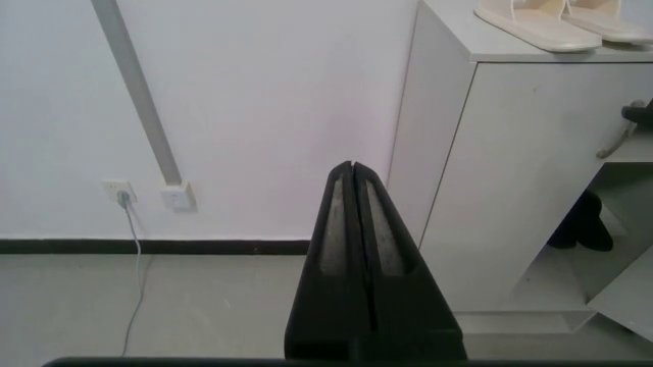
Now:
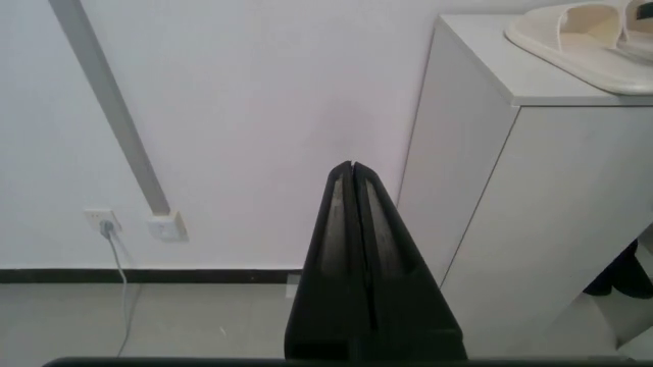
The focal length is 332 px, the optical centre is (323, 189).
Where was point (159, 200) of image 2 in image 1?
[172, 170]
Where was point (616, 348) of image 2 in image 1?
[585, 303]
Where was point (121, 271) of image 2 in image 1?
[137, 241]
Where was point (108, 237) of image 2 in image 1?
[125, 206]
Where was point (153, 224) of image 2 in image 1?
[166, 193]
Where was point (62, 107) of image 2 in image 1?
[90, 82]
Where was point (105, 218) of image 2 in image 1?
[122, 189]
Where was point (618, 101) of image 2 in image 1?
[555, 58]
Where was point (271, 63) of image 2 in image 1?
[275, 42]
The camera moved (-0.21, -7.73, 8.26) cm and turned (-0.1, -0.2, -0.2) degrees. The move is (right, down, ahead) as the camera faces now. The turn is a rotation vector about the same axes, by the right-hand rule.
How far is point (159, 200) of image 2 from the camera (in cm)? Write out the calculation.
Same point in image 1: (172, 170)
Lens distortion: small
With the camera's turn undone = (172, 170) rotated by (0.1, 0.2, 0.2) degrees = (173, 169)
Parallax in y = 169 - 200 = -31 px
Pixels from centre = 169 - 189 = -20 px
Depth = (focal length * move down - pixels from centre * move ahead) / parallax = (332 * (-7.73) - (-20) * 8.26) / (-31) = (-2566.36 - (-165.2)) / (-31) = -2401.16 / (-31) = 77.5 cm
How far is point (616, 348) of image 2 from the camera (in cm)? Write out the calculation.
Same point in image 1: (585, 303)
Lens distortion: too large to triangulate
Depth by eye ~ 79.0 cm
